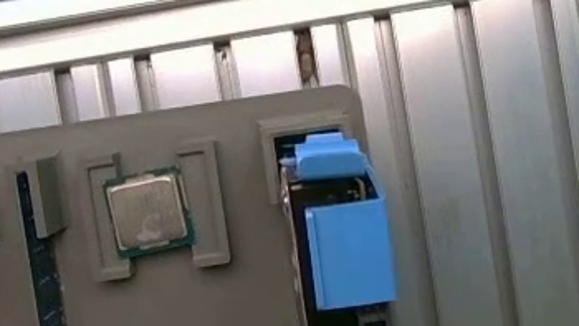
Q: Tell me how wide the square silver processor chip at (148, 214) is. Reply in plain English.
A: The physical width of the square silver processor chip at (148, 214) comes out to 0.033 metres.
